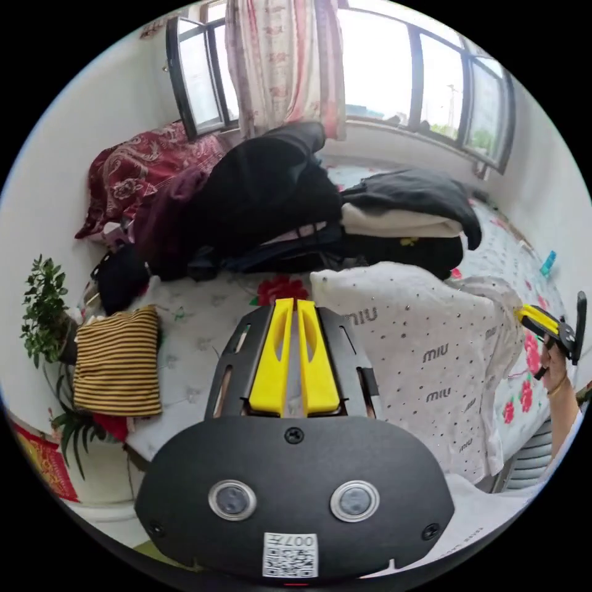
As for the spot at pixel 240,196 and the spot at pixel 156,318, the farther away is the spot at pixel 156,318.
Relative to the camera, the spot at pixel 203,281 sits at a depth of 558 mm.
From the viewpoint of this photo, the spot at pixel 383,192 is 334 mm away.
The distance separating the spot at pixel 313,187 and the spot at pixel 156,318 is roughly 572 mm.
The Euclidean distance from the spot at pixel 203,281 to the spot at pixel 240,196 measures 339 mm.
